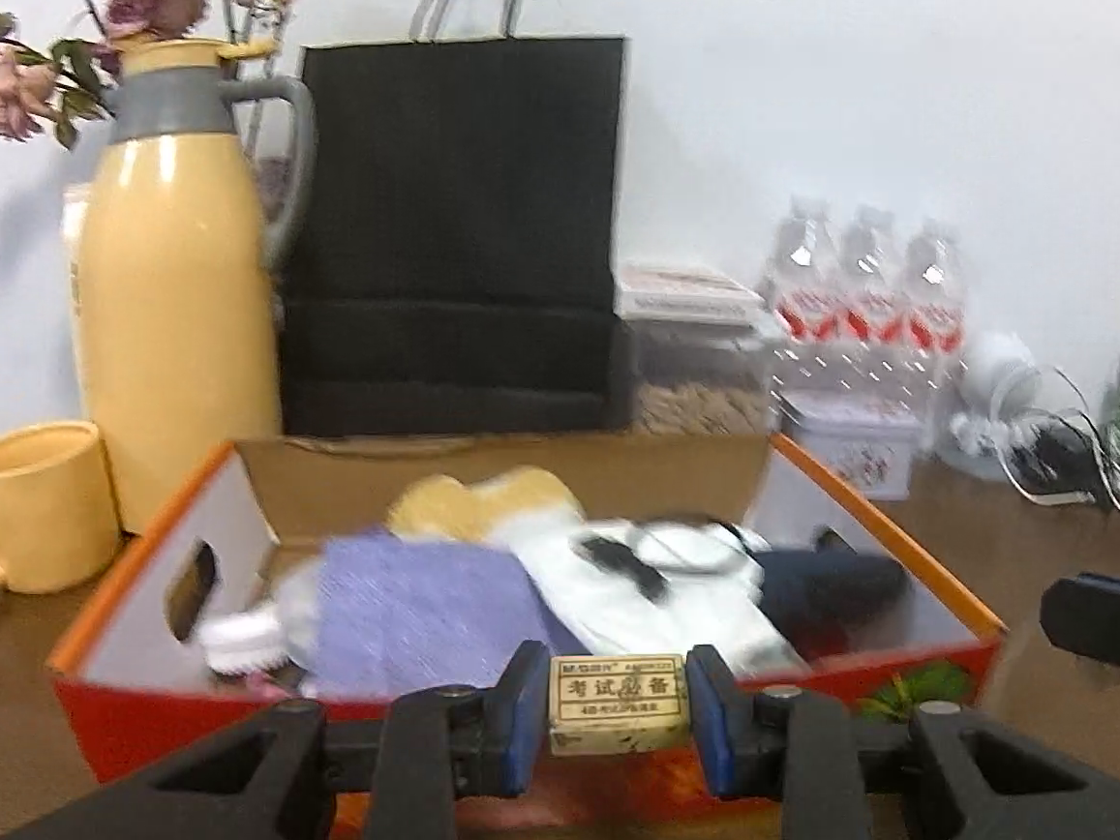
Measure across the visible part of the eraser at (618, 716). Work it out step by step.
Physical size ≈ 1.9 cm
Edges: (616, 657), (620, 754)
Apparent size = sqrt((620 - 616)^2 + (754 - 657)^2) = 97 px
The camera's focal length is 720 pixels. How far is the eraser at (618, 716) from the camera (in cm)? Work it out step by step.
Distance = focal length * physical size / apparent size = 720 * 1.9 / 97 = 14.1 cm
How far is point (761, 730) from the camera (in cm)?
10.2
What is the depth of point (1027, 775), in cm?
7.6
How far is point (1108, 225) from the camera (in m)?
0.586
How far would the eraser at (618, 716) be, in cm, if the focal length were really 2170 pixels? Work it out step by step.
Distance = focal length * physical size / apparent size = 2170 * 1.9 / 97 = 42.5 cm
